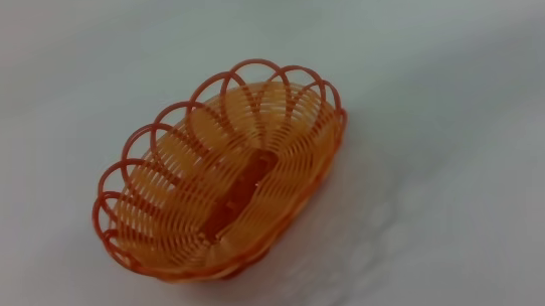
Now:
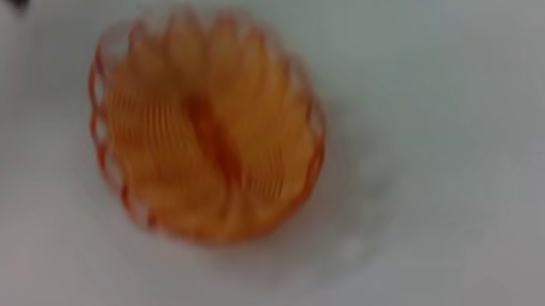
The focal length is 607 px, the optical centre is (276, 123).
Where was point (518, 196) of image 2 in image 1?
out of view
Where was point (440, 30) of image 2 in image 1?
[510, 107]
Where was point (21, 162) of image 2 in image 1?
[79, 227]
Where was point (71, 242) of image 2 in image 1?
[120, 304]
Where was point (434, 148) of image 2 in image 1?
[513, 216]
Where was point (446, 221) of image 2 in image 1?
[533, 290]
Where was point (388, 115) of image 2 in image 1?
[459, 183]
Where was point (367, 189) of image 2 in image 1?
[440, 256]
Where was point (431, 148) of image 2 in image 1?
[510, 216]
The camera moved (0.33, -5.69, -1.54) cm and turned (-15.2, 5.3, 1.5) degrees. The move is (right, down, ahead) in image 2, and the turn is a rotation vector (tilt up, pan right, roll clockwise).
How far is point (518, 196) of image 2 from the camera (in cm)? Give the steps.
In image 1: out of view, so can't triangulate
Depth by eye ≈ 33.1 cm
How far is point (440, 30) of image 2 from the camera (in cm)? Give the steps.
In image 1: (510, 107)
Lens distortion: small
Without the rotation = (510, 107) rotated by (15.2, -5.3, -1.5) degrees = (453, -62)
Parallax in y = -62 − 30 = -92 px
Pixels from centre = -62 − 123 = -185 px
Depth = (focal length × move down − pixels from centre × move ahead) ÷ parallax = (607 × (-5.69) − (-185) × (-1.54)) ÷ (-92) = (-3453.83 − 284.9) ÷ (-92) = -3738.73 ÷ (-92) = 40.6 cm
